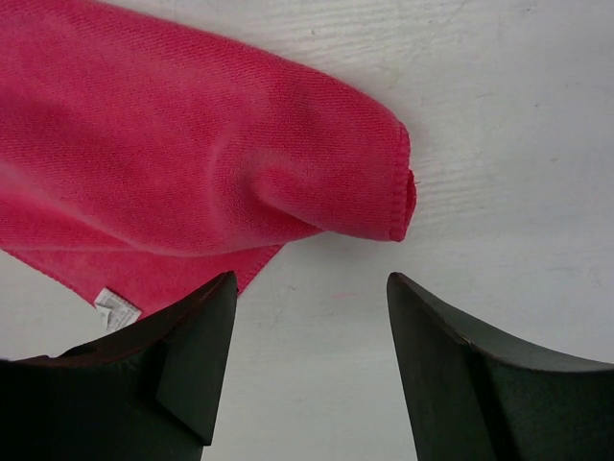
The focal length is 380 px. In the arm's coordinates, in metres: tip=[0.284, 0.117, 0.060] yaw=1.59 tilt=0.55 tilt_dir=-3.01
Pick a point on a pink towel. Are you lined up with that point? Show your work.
Pink towel: at (171, 151)
Spot straight below the gripper: (319, 239)
Offset right in the picture: about -0.068 m
Offset up in the picture: about 0.046 m
Picture right, in the arm's axes = (cos(yaw), sin(yaw)) = (cos(1.59), sin(1.59)) = (-0.019, 1.000)
Picture up, in the arm's axes = (-sin(yaw), cos(yaw)) = (-1.000, -0.019)
Move = offset right * picture right + offset up * picture up = -0.068 * (-0.019, 1.000) + 0.046 * (-1.000, -0.019) = (-0.045, -0.069) m
Target = tip + move = (0.284, 0.117) + (-0.045, -0.069) = (0.239, 0.048) m
Distance to move = sqrt((-0.045)^2 + (-0.069)^2) = 0.082 m
Lined up (within 0.02 m)? 0.082 >= 0.02, so no
